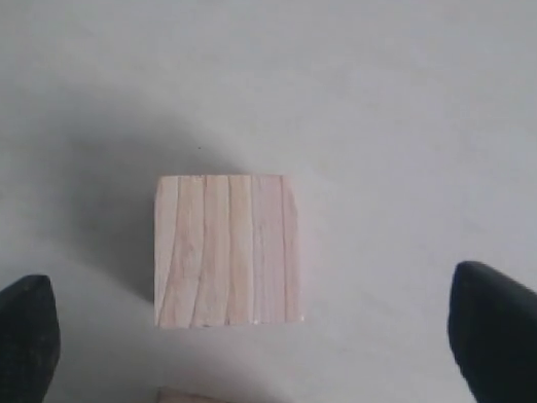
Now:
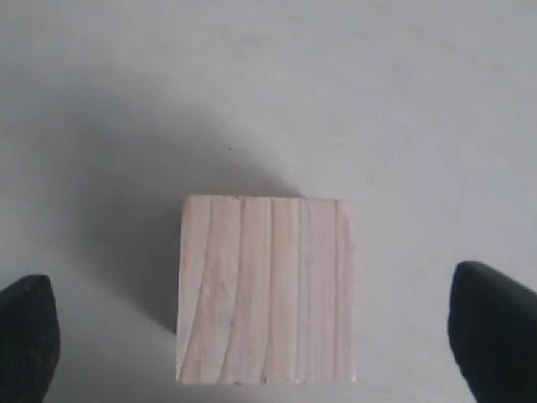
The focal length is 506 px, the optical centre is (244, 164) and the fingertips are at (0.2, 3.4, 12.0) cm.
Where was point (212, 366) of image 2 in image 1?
[184, 313]
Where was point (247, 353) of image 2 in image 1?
[213, 301]
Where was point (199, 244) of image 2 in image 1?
[170, 215]
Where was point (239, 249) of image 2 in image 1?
[203, 218]
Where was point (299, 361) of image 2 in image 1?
[256, 306]
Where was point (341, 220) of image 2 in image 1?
[285, 191]
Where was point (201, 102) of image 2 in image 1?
[173, 110]
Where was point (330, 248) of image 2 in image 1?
[278, 213]
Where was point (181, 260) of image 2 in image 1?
[156, 229]
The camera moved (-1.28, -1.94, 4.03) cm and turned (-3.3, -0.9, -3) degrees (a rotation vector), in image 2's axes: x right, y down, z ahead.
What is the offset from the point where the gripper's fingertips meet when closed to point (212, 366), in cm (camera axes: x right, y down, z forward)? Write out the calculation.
In image 1: (184, 313)
Lens distortion: small
Corrected for the turn = (184, 313) rotated by (3.3, 0.9, 3) degrees = (186, 279)
Parallax in y = 279 - 366 = -87 px
Pixels from centre = 279 - 164 = 115 px
Depth = (focal length * move down - pixels from centre * move ahead) / parallax = (506 * (-1.94) - 115 * 4.03) / (-87) = (-981.64 - 463.45) / (-87) = -1445.09 / (-87) = 16.6 cm
Right of the camera = (x - centre x) * depth / focal length = (212 - 244) * 16.6 / 506 = -1.0 cm
Down from the camera = (y - centre y) * depth / focal length = (366 - 164) * 16.6 / 506 = 6.6 cm
Offset = (right, down, depth) - fingertips = (-1.0, 6.6, 16.6) - (0.2, 3.4, 12.0) = (-1.2, 3.2, 4.6) cm
Between the fingers? no
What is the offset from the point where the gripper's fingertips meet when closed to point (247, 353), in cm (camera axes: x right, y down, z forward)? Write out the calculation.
In image 1: (213, 301)
Lens distortion: small
Corrected for the turn = (213, 301) rotated by (3.3, 0.9, 3) degrees = (215, 269)
Parallax in y = 269 - 353 = -84 px
Pixels from centre = 269 - 164 = 105 px
Depth = (focal length * move down - pixels from centre * move ahead) / parallax = (506 * (-1.94) - 105 * 4.03) / (-84) = (-981.64 - 423.15) / (-84) = -1404.79 / (-84) = 16.7 cm
Right of the camera = (x - centre x) * depth / focal length = (247 - 244) * 16.7 / 506 = 0.1 cm
Down from the camera = (y - centre y) * depth / focal length = (353 - 164) * 16.7 / 506 = 6.2 cm
Offset = (right, down, depth) - fingertips = (0.1, 6.2, 16.7) - (0.2, 3.4, 12.0) = (-0.1, 2.8, 4.7) cm
Between the fingers? no
